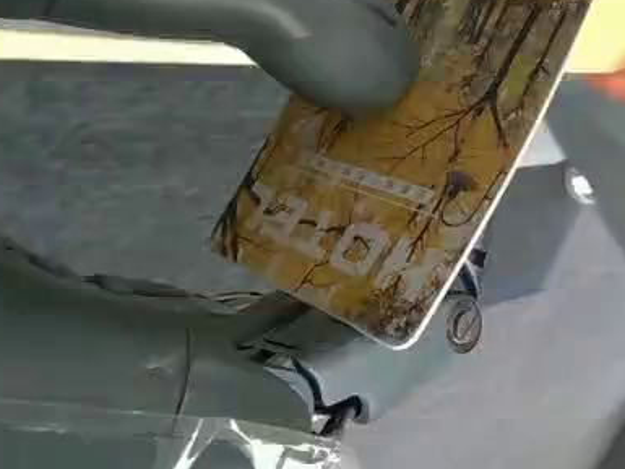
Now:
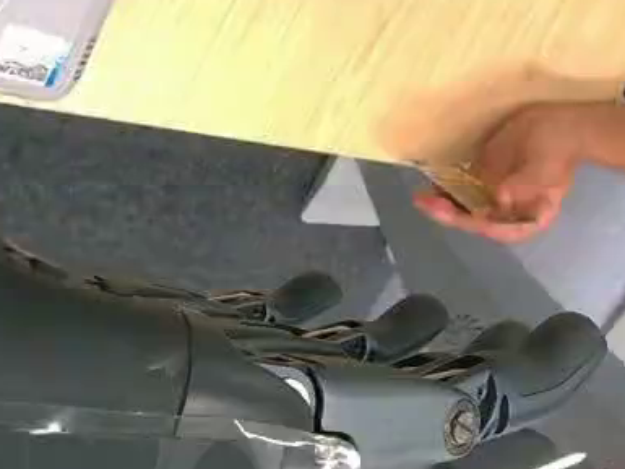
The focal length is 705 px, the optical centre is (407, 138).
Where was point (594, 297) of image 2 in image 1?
out of view
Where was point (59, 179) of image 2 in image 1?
[246, 162]
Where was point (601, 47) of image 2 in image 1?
out of view
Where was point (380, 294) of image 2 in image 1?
[566, 232]
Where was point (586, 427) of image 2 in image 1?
out of view
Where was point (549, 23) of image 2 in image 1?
out of view
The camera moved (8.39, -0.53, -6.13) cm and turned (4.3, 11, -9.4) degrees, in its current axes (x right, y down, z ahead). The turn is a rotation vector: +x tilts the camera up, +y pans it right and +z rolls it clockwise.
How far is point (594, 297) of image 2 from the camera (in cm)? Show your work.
Match in image 1: out of view, so can't triangulate
Depth ≈ 299.7 cm
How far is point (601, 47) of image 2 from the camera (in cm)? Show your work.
Match in image 1: out of view, so can't triangulate
Depth ≈ 56.4 cm
